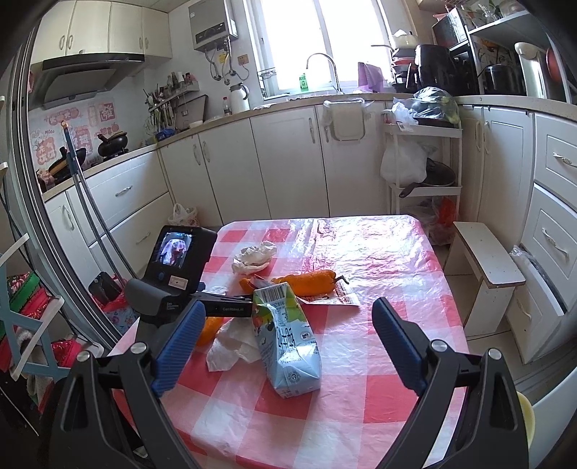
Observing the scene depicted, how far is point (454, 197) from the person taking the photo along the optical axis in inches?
33.41

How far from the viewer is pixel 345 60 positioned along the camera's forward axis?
123.1 cm

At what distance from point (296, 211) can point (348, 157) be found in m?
0.457

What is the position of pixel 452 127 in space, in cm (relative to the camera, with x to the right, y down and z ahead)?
(70.1, -49.0, 65.9)

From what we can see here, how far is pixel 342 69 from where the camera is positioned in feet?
4.179

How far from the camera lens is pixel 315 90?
139.5 centimetres

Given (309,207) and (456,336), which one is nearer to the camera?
(456,336)

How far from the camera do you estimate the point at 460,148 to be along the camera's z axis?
0.712 meters

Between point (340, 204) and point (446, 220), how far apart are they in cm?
60.4

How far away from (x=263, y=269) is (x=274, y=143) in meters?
0.954

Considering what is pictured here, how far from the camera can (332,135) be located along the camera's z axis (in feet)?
3.299

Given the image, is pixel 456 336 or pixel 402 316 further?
pixel 402 316

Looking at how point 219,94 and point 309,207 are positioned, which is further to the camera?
point 219,94

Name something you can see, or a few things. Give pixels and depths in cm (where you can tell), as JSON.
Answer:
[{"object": "small white stool", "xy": [486, 263]}, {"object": "carton", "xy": [288, 339], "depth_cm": 20.8}]

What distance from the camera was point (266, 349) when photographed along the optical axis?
0.696 ft

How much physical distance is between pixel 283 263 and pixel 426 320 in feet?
0.867

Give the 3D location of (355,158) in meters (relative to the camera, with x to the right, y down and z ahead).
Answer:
(0.349, -0.434, 1.066)

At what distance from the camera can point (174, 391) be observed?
0.198 meters
